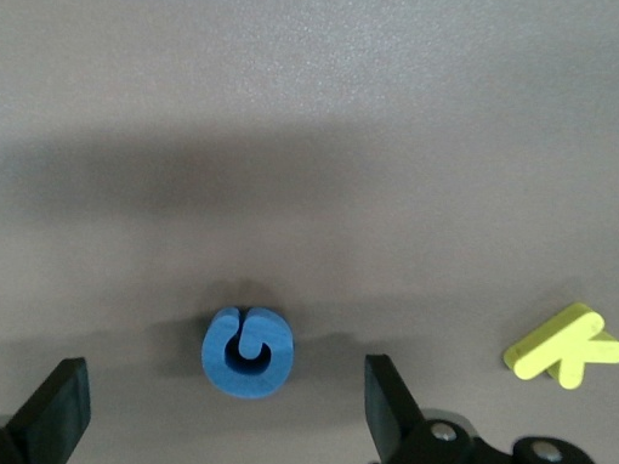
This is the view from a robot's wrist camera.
left/right shift for the round blue letter near x=245, y=354	0.6 cm to the right.
fingertip move to the yellow letter near x=569, y=345 (L/R, U/D, F/B)	11.4 cm to the right / 1.0 cm up / 1.0 cm back.
the round blue letter near x=245, y=354 vertical offset from gripper line, gripper frame	0.6 cm up.
